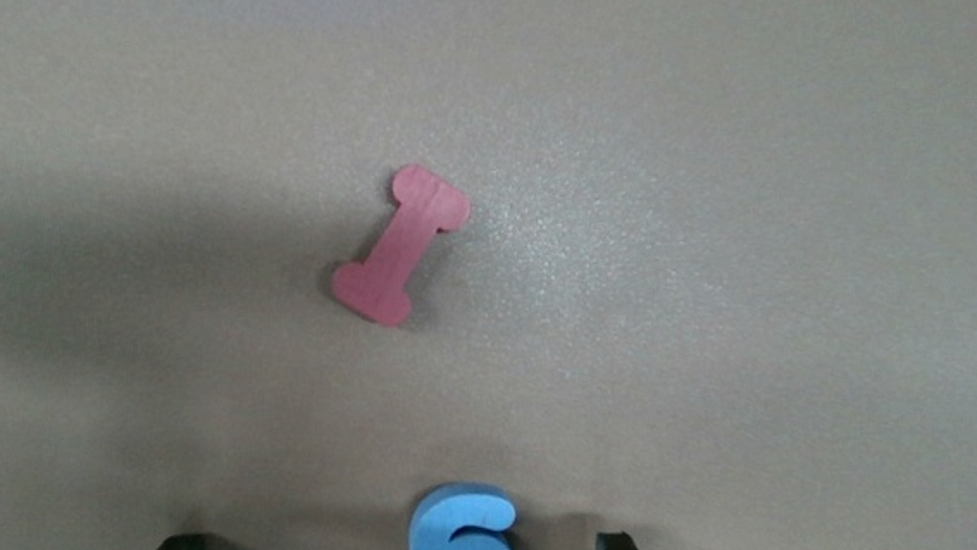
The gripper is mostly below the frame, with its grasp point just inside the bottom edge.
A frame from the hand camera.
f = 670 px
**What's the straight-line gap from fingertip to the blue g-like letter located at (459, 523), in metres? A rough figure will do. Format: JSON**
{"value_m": 0.03}

